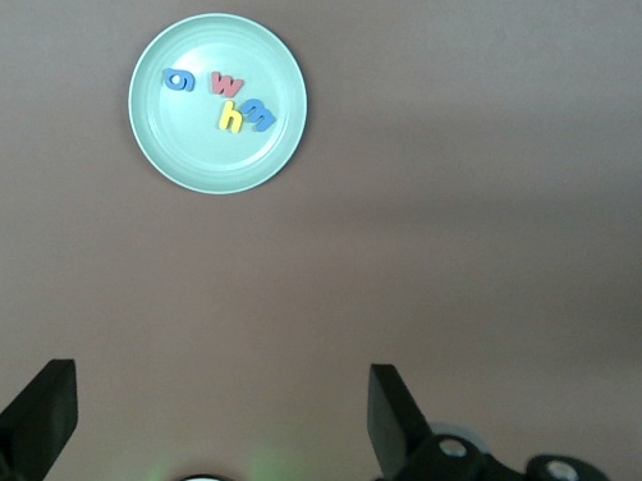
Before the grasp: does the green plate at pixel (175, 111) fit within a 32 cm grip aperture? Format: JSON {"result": true}
